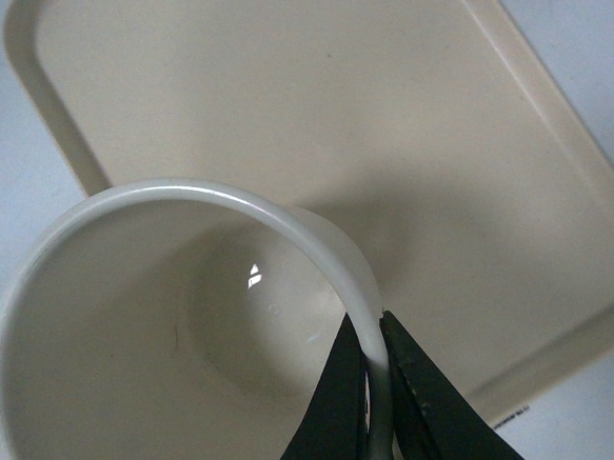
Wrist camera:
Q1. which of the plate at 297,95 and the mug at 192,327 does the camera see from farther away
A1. That's the plate.

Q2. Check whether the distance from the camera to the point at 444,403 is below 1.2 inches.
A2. No

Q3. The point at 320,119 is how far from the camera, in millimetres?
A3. 211 millimetres from the camera.

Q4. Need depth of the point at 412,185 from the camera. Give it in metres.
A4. The depth is 0.205 metres.

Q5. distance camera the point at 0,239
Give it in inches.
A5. Around 8.7 inches.

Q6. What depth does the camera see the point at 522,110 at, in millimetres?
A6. The camera is 199 millimetres from the point at 522,110.

